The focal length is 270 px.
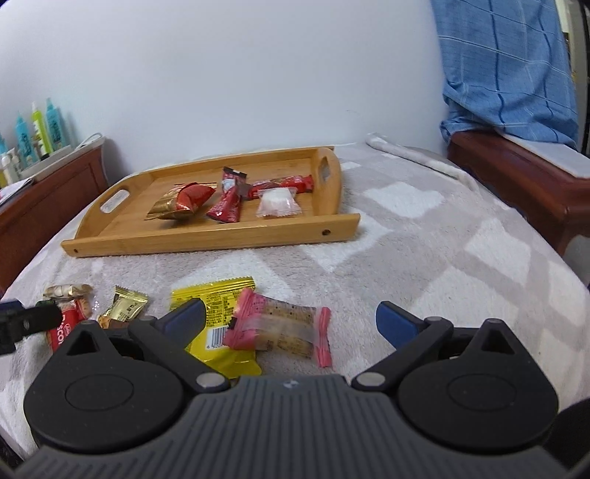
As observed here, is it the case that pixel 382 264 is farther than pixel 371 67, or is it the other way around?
pixel 371 67

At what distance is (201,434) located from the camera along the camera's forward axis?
38mm

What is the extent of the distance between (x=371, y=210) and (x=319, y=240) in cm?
8.6

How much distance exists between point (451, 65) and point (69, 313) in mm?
778

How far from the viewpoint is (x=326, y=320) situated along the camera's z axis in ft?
0.610

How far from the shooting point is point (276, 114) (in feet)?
2.082

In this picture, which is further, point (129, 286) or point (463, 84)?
point (463, 84)

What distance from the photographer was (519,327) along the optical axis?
6.08 inches

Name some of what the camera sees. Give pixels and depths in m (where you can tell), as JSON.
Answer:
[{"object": "white candy", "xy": [278, 200], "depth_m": 0.288}, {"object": "blue cloth", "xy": [509, 70]}, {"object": "tray", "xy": [206, 239], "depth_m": 0.260}, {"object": "yellow packet", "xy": [217, 306], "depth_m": 0.192}]

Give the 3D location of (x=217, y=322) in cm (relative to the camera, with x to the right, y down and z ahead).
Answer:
(-5.2, 6.1, 18.0)

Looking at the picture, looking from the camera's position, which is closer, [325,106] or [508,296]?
[508,296]

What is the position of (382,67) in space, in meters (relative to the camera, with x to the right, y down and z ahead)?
(0.218, -0.402, 0.548)

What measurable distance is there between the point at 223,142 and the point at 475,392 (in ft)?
2.380

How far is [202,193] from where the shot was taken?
320 mm

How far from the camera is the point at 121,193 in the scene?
0.420 meters

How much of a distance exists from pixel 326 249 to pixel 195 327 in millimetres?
160

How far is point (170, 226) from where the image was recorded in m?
0.310

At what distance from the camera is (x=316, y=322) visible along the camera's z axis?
17.7 cm
